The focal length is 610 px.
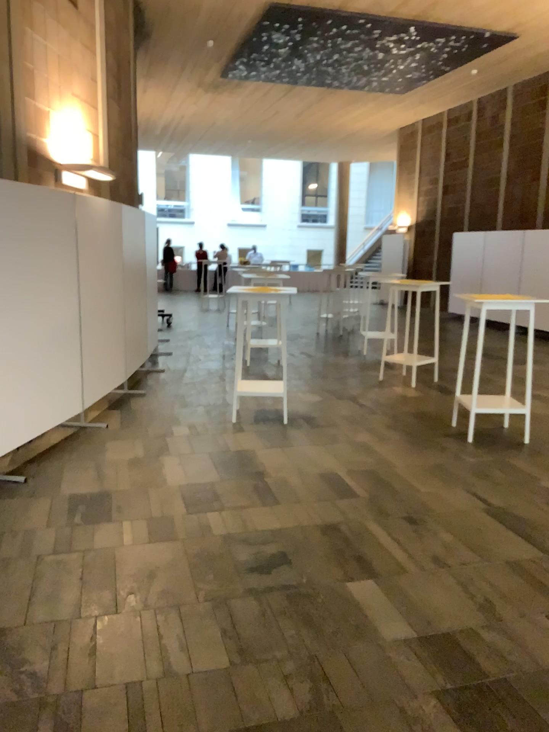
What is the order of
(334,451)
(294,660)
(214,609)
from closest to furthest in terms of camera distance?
(294,660) → (214,609) → (334,451)

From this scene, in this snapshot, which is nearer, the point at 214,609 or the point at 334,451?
the point at 214,609

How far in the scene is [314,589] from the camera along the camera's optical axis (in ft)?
9.29

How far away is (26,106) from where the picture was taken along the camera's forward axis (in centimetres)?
460

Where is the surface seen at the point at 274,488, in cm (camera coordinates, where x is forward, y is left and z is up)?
(398, 1, -81)

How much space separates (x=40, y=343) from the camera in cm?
453

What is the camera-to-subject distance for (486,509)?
3.73 metres

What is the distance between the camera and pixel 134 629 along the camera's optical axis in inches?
99.1

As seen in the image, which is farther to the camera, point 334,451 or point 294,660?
point 334,451

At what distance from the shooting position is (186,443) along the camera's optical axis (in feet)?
15.8

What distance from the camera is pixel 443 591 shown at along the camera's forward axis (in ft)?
9.27

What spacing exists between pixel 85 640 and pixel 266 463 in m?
2.14

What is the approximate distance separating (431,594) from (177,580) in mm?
1176

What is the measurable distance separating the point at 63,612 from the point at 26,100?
374 cm

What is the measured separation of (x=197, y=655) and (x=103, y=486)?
5.94 ft

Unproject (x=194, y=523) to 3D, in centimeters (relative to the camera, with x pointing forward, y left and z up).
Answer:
(347, 46, -90)

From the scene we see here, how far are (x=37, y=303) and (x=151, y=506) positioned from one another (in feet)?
5.97

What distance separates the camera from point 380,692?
219 centimetres

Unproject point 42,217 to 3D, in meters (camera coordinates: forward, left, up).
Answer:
(4.54, 1.72, 1.08)

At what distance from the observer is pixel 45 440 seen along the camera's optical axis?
15.2 feet

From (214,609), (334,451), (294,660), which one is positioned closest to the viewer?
(294,660)

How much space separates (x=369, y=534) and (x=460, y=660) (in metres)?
1.05
